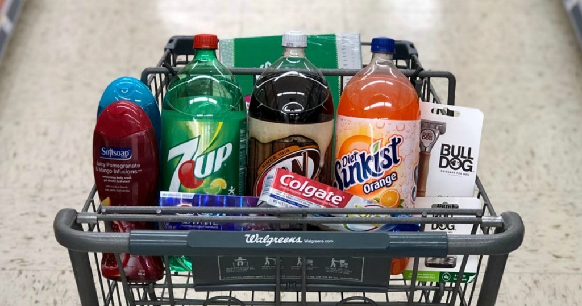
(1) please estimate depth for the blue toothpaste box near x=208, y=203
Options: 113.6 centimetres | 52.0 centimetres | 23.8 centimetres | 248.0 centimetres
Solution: 113.6 centimetres
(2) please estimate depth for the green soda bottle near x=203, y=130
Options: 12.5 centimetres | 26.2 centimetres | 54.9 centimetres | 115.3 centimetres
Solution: 115.3 centimetres
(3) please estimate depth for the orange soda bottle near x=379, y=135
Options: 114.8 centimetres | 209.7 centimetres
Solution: 114.8 centimetres
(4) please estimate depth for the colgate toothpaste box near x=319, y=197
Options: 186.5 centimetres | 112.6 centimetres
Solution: 112.6 centimetres
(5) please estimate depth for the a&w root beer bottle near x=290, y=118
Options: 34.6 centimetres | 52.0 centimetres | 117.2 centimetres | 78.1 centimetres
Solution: 117.2 centimetres
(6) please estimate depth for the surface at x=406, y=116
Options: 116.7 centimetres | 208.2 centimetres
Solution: 116.7 centimetres
